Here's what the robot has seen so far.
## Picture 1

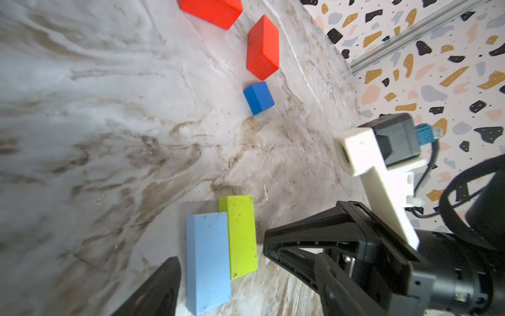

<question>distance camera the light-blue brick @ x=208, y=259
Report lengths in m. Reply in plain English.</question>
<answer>About 0.127 m from the camera.</answer>
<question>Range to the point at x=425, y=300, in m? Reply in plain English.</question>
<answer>0.107 m.</answer>
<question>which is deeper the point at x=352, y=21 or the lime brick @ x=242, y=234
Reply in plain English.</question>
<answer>the point at x=352, y=21</answer>
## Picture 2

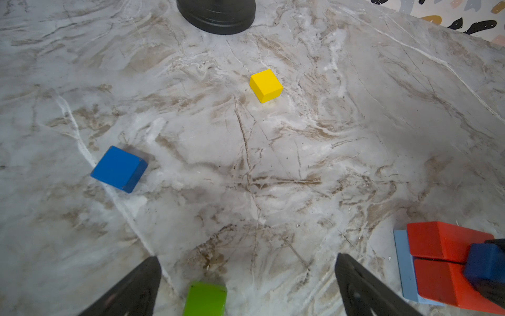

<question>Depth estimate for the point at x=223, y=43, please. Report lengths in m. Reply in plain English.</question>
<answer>Roughly 0.246 m from the viewpoint.</answer>
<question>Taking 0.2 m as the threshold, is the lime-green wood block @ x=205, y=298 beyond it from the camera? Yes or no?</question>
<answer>no</answer>
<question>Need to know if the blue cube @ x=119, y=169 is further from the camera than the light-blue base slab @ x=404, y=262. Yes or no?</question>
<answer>no</answer>
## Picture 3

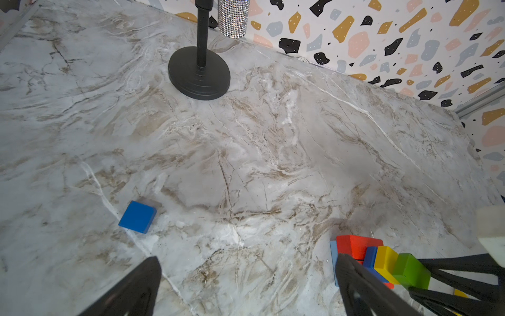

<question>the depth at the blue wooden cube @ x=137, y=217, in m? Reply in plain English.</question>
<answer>0.217 m or so.</answer>
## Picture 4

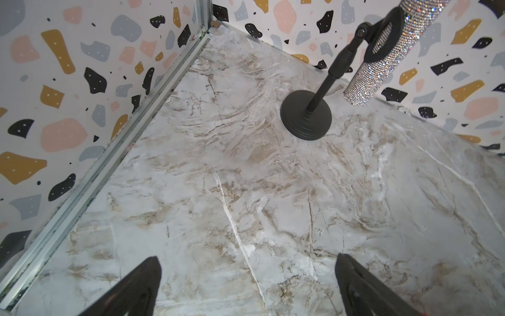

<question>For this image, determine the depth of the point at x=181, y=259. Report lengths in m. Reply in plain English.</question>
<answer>0.274 m, roughly.</answer>
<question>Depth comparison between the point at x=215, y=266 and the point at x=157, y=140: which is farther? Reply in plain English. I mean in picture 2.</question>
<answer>The point at x=157, y=140 is farther.</answer>
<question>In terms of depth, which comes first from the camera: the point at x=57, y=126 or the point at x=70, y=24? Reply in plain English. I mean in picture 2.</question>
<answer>the point at x=57, y=126</answer>
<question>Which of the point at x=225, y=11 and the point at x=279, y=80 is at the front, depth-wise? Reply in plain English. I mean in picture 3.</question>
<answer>The point at x=225, y=11 is closer.</answer>
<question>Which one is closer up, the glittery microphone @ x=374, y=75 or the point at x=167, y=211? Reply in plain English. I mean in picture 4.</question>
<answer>The glittery microphone @ x=374, y=75.</answer>
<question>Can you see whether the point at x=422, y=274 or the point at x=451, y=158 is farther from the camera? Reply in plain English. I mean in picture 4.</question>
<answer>The point at x=451, y=158 is the farther one.</answer>
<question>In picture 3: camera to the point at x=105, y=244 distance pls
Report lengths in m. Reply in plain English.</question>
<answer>Depth: 0.211 m.</answer>
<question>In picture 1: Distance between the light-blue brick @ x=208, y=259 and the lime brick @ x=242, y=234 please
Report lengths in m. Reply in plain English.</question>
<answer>They're about 0.034 m apart.</answer>
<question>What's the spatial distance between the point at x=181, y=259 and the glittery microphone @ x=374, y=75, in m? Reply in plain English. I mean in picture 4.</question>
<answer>Approximately 0.370 m.</answer>
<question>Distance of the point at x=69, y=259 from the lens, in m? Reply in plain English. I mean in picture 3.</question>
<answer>It's about 0.196 m away.</answer>
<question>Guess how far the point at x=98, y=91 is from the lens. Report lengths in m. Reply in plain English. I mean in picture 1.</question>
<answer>Roughly 0.115 m.</answer>
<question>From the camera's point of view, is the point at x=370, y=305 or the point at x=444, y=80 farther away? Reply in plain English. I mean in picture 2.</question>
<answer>The point at x=444, y=80, by depth.</answer>
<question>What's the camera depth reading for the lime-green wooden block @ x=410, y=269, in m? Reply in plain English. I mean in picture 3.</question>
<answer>I'd estimate 0.200 m.</answer>
